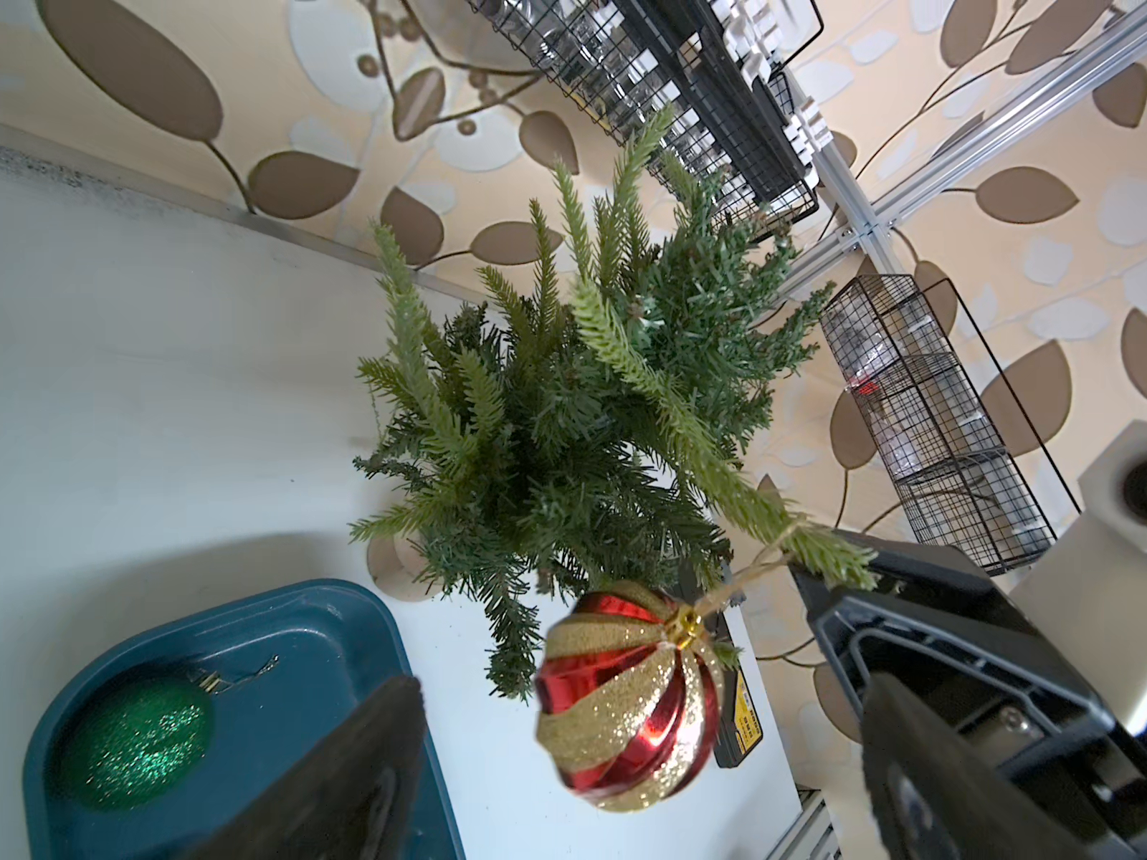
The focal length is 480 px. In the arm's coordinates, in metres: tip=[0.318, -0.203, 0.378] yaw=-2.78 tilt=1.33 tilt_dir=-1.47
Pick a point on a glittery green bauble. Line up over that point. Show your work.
Glittery green bauble: at (140, 732)
Spot straight below the gripper: (187, 834)
Gap right in the image ≈ -0.049 m
Gap up in the image ≈ 0.034 m
Image right, in the arm's axes = (cos(yaw), sin(yaw)) = (cos(-2.78), sin(-2.78)) = (-0.935, -0.354)
Image up, in the arm's axes = (-sin(yaw), cos(yaw)) = (0.354, -0.935)
Move = gap right × image right + gap up × image up = -0.049 × (-0.935, -0.354) + 0.034 × (0.354, -0.935) = (0.058, -0.014) m
Target = tip + move = (0.318, -0.203) + (0.058, -0.014) = (0.376, -0.217) m
Distance to move = √(0.058² + (-0.014)²) = 0.060 m
Lined up before the move (within 0.02 m)? 0.060 ≥ 0.02, so no
